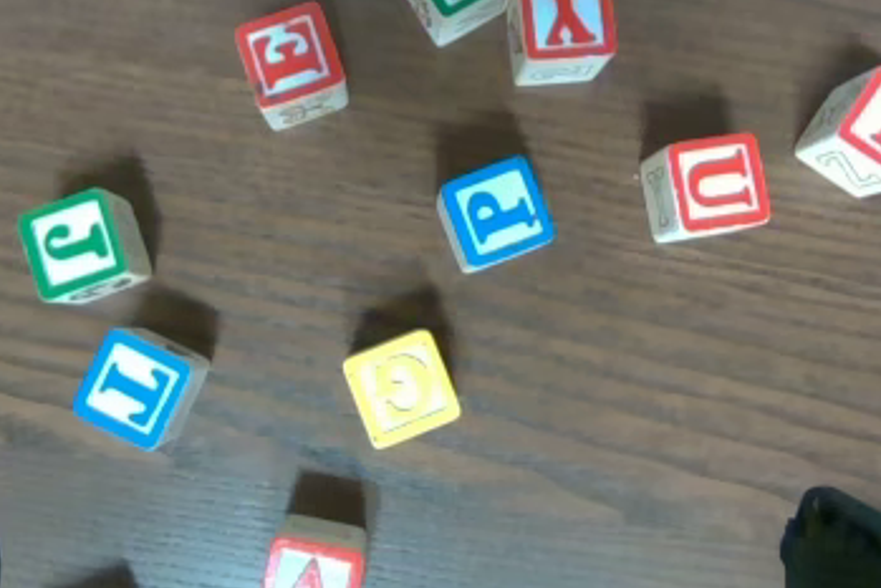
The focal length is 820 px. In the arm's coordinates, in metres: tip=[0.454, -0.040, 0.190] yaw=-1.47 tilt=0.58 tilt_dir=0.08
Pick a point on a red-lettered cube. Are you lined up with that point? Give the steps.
Red-lettered cube: pixel (283, 41)
Spot straight below the gripper: (370, 415)
Gap right in the image ≈ -0.030 m
Gap up in the image ≈ 0.122 m
Image right, in the arm's axes = (cos(yaw), sin(yaw)) = (cos(-1.47), sin(-1.47)) = (0.101, -0.995)
Image up, in the arm's axes = (-sin(yaw), cos(yaw)) = (0.995, 0.101)
Move = gap right × image right + gap up × image up = -0.030 × (0.101, -0.995) + 0.122 × (0.995, 0.101) = (0.118, 0.042) m
Goal = tip + move = (0.454, -0.040) + (0.118, 0.042) = (0.572, 0.002) m
Length of the move = √(0.118² + 0.042²) = 0.125 m
Lined up (within 0.02 m)? 0.125 ≥ 0.02, so no
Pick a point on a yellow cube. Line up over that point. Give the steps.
Yellow cube: pixel (395, 372)
Spot straight below the gripper: (370, 415)
Gap right in the image ≈ 0.007 m
Gap up in the image ≈ 0.013 m
Image right, in the arm's axes = (cos(yaw), sin(yaw)) = (cos(-1.47), sin(-1.47)) = (0.101, -0.995)
Image up, in the arm's axes = (-sin(yaw), cos(yaw)) = (0.995, 0.101)
Move = gap right × image right + gap up × image up = 0.007 × (0.101, -0.995) + 0.013 × (0.995, 0.101) = (0.014, -0.006) m
Goal = tip + move = (0.454, -0.040) + (0.014, -0.006) = (0.468, -0.046) m
Length of the move = √(0.014² + (-0.006)²) = 0.015 m
Lined up already (within 0.02 m)? 0.015 < 0.02, so yes
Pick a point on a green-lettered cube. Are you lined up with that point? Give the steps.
Green-lettered cube: pixel (82, 230)
Spot straight below the gripper: (370, 415)
Gap right in the image ≈ -0.095 m
Gap up in the image ≈ 0.058 m
Image right, in the arm's axes = (cos(yaw), sin(yaw)) = (cos(-1.47), sin(-1.47)) = (0.101, -0.995)
Image up, in the arm's axes = (-sin(yaw), cos(yaw)) = (0.995, 0.101)
Move = gap right × image right + gap up × image up = -0.095 × (0.101, -0.995) + 0.058 × (0.995, 0.101) = (0.048, 0.100) m
Goal = tip + move = (0.454, -0.040) + (0.048, 0.100) = (0.502, 0.060) m
Length of the move = √(0.048² + 0.100²) = 0.111 m
Lined up (within 0.02 m)? 0.111 ≥ 0.02, so no
